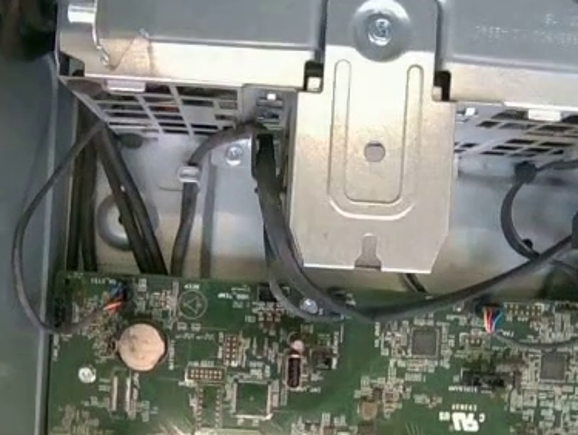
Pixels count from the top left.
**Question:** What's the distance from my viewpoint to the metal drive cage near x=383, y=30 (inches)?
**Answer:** ~7.5 inches

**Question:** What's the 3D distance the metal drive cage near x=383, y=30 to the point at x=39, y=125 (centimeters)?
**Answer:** ~13.7 centimeters

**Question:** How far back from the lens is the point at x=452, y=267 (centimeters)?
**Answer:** ~28.5 centimeters

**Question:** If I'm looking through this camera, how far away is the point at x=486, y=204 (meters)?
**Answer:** ~0.289 meters

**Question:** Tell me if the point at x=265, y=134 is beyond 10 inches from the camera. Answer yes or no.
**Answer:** No

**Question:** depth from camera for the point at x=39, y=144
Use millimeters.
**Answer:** ~239 millimeters

